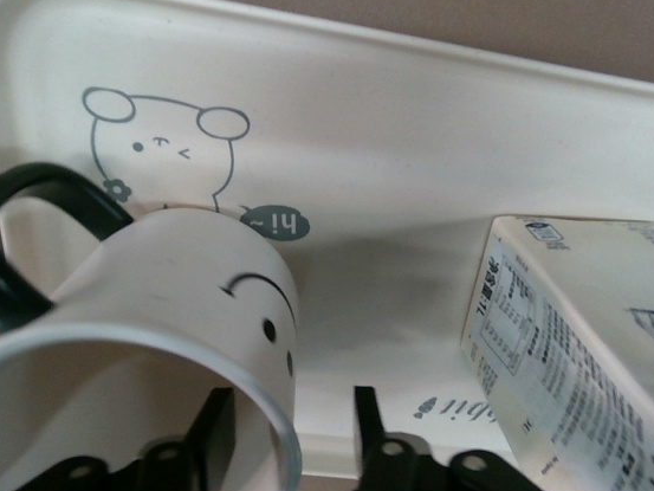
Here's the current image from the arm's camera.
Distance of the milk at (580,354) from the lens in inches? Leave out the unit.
5.3
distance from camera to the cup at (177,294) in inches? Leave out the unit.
4.4
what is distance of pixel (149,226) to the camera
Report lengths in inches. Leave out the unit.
6.1
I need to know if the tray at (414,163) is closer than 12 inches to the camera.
Yes.
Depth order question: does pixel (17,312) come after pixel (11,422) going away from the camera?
No.
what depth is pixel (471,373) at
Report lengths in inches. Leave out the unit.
9.1
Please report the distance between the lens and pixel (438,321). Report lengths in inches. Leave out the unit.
8.5
